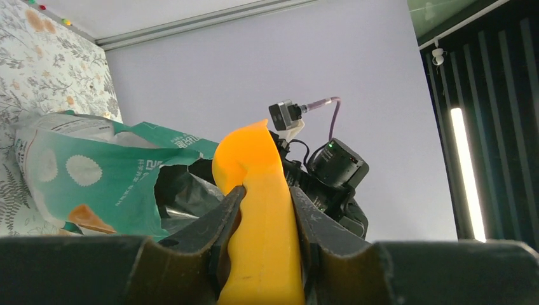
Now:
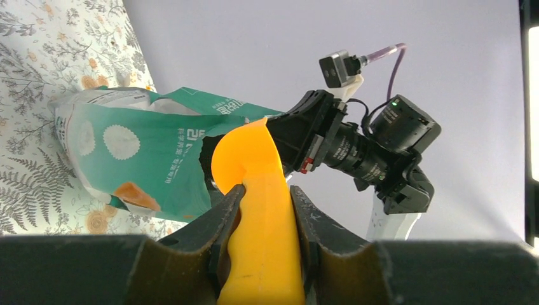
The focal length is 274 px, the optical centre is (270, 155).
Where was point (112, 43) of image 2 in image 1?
[90, 87]
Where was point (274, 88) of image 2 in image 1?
hidden
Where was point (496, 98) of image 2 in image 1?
[423, 152]
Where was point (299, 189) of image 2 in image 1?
moved
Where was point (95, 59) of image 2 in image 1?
[72, 97]
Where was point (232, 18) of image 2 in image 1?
[203, 76]
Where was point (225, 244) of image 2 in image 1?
on the gripper
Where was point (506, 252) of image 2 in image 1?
on the gripper
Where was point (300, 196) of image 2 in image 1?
on the gripper
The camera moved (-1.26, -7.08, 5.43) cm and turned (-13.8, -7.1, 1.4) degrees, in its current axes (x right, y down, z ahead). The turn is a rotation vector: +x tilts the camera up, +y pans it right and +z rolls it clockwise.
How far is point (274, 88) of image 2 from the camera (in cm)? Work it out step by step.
Same point in image 1: hidden, so can't triangulate
Depth by eye ≈ 77.8 cm
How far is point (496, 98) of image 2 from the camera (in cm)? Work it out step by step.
Same point in image 1: (423, 152)
Lens distortion: small
With the camera's turn undone = (423, 152) rotated by (13.8, 7.1, -1.4) degrees = (477, 77)
Shift in y = 77 - 98 = -21 px
Pixels from centre = 77 - 155 = -78 px
Depth = (focal length · move down - pixels from centre · move ahead) / shift = (274 · (-7.08) - (-78) · 5.43) / (-21) = (-1939.92 - (-423.54)) / (-21) = -1516.38 / (-21) = 72.2 cm
